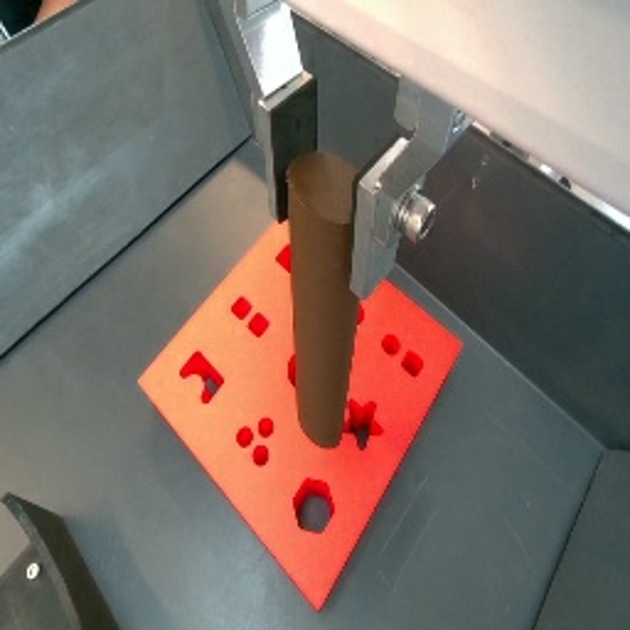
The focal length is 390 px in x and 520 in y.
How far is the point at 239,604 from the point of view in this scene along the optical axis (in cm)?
34.0

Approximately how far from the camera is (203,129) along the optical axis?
54.7 centimetres

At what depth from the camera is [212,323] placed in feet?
1.30

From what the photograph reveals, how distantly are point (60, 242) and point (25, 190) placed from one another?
55 mm

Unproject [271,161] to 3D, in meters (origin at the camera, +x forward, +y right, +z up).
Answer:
(0.134, -0.013, 0.040)

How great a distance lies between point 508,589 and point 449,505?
6.9cm

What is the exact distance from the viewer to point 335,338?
166 mm

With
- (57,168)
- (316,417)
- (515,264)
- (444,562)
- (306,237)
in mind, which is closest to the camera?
(306,237)

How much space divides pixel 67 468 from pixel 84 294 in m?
0.17

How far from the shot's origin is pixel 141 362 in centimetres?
43.7

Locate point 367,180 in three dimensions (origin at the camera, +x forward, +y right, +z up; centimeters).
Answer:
(10.7, 1.7, 2.8)

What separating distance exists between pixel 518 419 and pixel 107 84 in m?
0.57

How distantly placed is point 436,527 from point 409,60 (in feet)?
1.18

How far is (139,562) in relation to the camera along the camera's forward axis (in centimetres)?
35.5

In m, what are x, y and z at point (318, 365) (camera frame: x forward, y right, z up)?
(0.178, 0.005, -0.018)

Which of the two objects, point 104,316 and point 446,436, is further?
point 104,316

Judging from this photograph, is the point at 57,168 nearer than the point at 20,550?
No

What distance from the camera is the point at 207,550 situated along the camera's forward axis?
358mm

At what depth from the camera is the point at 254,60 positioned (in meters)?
0.12

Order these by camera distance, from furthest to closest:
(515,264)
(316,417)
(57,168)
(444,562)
(57,168) → (515,264) → (444,562) → (316,417)

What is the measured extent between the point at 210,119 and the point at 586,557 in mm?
577

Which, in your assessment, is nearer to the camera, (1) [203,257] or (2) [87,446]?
(2) [87,446]

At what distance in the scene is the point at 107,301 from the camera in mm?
471
